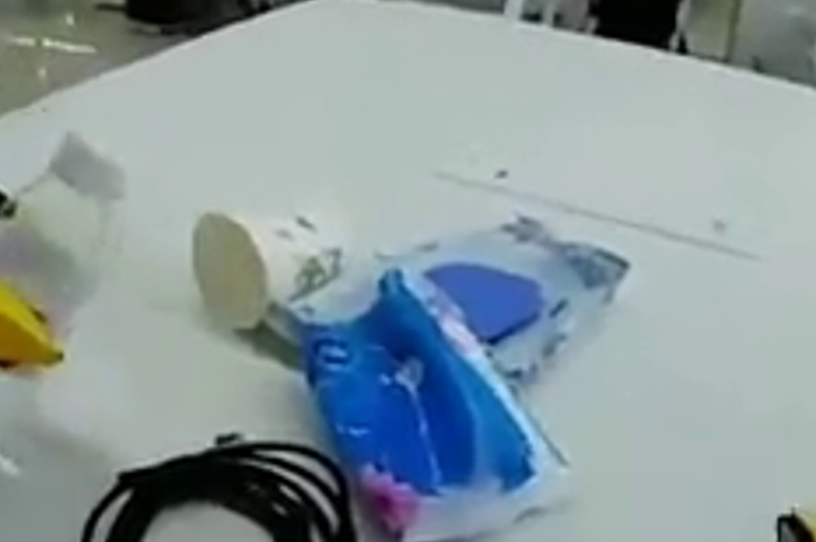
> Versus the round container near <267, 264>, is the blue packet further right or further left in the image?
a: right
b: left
a
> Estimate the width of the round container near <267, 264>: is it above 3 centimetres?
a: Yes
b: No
a
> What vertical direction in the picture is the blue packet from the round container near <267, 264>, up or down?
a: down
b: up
a
